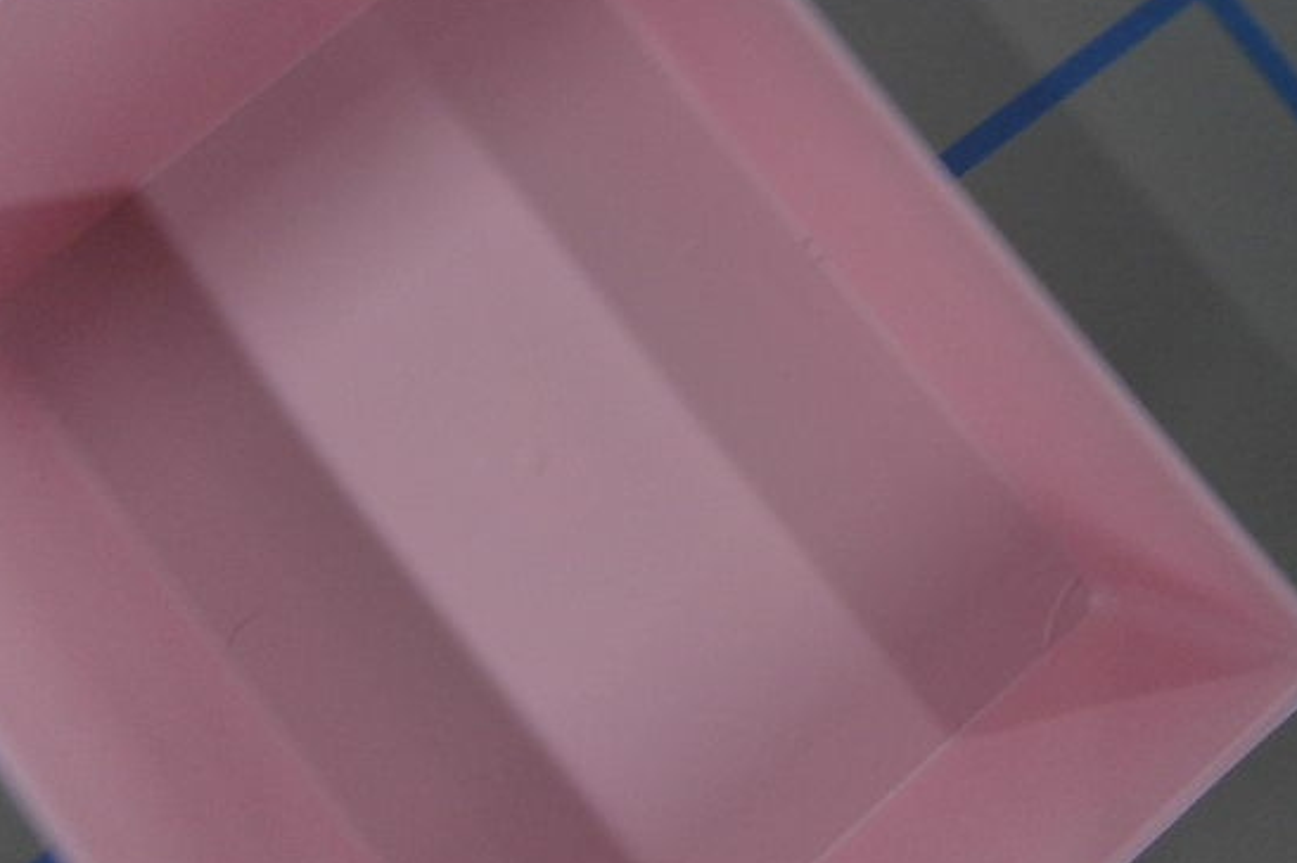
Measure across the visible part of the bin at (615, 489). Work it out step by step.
Actual size ~ 25.2 cm
Edge pixels: (53, 841), (912, 138)
Size in the image = sqrt((912 - 53)**2 + (841 - 138)**2) = 1110 px
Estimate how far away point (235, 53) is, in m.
0.338
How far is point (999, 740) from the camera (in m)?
0.322
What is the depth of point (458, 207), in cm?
35.6
